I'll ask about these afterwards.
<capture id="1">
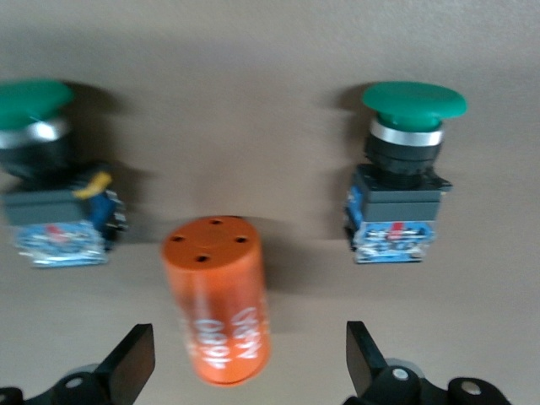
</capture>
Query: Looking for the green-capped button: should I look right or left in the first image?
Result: right
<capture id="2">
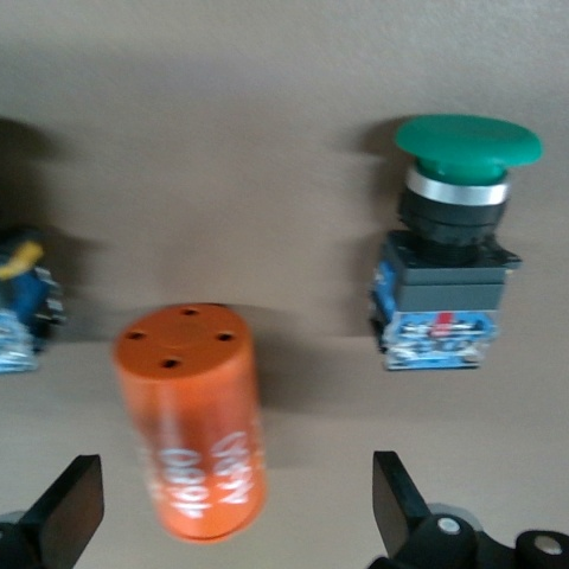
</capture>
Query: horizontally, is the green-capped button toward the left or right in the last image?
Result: right
